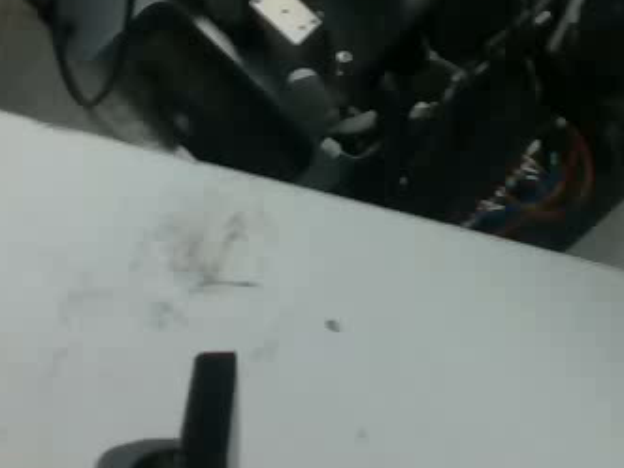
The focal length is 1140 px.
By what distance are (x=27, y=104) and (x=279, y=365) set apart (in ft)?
2.760

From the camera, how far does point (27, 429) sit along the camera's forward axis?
0.388 m

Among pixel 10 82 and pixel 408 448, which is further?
pixel 10 82

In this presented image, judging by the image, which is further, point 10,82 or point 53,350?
point 10,82

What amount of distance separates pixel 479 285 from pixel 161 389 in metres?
0.112

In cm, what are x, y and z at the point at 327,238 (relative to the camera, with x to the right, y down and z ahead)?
(0.5, 0.2, 38.8)

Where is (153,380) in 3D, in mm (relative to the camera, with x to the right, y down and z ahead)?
(-53, 49, 386)

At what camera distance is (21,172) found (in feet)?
1.339

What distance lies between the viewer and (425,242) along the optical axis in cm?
38.3

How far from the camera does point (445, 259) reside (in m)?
0.381

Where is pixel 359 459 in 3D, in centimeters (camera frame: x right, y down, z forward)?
(1.5, 7.3, 37.2)

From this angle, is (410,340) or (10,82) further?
(10,82)

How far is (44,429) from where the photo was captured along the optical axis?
38.7 cm

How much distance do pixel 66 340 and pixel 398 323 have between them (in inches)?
4.48

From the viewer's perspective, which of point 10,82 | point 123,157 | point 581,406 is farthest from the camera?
point 10,82

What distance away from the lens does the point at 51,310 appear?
39.6 cm

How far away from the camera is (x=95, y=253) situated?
1.306 feet

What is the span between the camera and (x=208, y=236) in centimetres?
39.4

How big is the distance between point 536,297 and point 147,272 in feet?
0.431

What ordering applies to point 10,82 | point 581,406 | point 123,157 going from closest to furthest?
point 581,406 → point 123,157 → point 10,82

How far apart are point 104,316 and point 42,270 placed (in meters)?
0.028

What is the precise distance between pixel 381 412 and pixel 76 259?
0.389ft

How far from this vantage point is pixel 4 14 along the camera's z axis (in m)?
1.179
